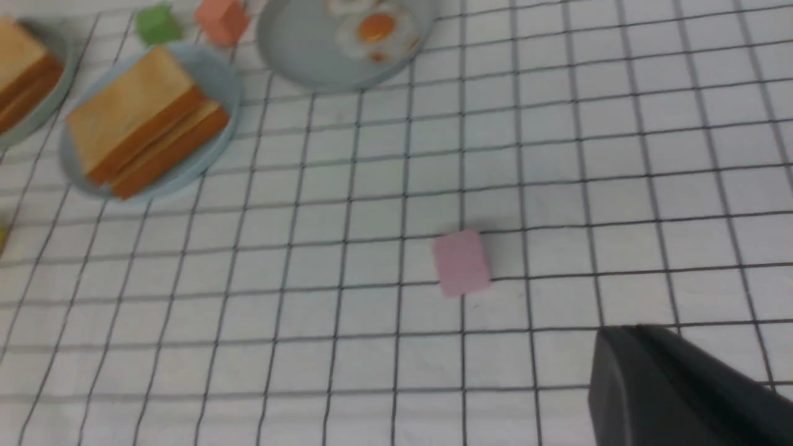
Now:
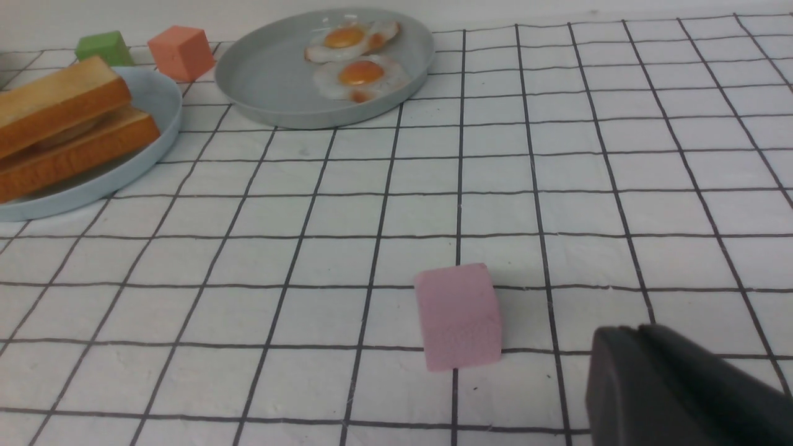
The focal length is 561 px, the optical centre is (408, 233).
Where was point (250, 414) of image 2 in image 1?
[339, 333]
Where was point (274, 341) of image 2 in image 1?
[344, 283]
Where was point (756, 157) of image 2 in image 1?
[693, 96]
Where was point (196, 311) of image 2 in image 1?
[290, 266]
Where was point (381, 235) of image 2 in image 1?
[406, 195]
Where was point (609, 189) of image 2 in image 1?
[574, 138]
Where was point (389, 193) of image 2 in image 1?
[408, 155]
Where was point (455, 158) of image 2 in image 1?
[457, 116]
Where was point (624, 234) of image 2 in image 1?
[580, 180]
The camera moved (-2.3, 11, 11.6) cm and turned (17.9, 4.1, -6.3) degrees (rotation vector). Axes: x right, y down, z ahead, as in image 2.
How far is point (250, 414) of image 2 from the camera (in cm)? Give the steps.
In image 1: (339, 333)
Lens distortion: small
Corrected for the turn = (339, 333) rotated by (-17.9, -4.1, 6.3) degrees = (265, 522)
Parallax in y = 522 - 414 = 108 px
Pixels from centre = 522 - 233 = 289 px
Depth = (focal length * move down - pixels from centre * move ahead) / parallax = (561 * 11 - 289 * 11.6) / 108 = (6171 - 3352.4) / 108 = 2818.6 / 108 = 26.1 cm
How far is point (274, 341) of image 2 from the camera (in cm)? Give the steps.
In image 1: (344, 283)
Lens distortion: small
Corrected for the turn = (344, 283) rotated by (-17.9, -4.1, 6.3) degrees = (280, 462)
Parallax in y = 462 - 341 = 121 px
Pixels from centre = 462 - 233 = 229 px
Depth = (focal length * move down - pixels from centre * move ahead) / parallax = (561 * 11 - 229 * 11.6) / 121 = (6171 - 2656.4) / 121 = 3514.6 / 121 = 29.0 cm
